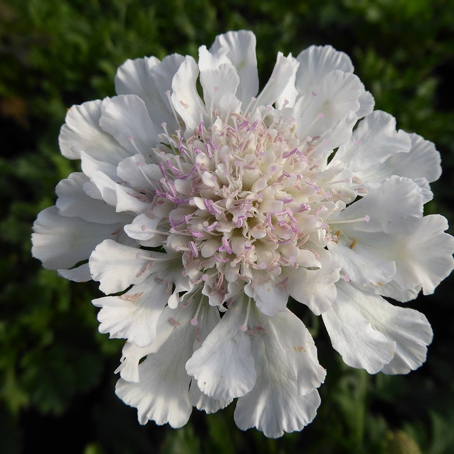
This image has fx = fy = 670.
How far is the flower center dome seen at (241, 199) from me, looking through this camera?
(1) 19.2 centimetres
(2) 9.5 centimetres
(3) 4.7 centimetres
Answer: 2
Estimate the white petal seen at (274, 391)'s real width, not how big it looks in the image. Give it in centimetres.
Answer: 1.1 centimetres.
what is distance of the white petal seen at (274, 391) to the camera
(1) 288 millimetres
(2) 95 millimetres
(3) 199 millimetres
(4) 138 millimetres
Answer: 2
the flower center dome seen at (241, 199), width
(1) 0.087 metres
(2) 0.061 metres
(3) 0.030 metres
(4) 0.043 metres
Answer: 3
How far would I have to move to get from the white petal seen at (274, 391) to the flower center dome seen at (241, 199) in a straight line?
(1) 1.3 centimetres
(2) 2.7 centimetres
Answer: 2
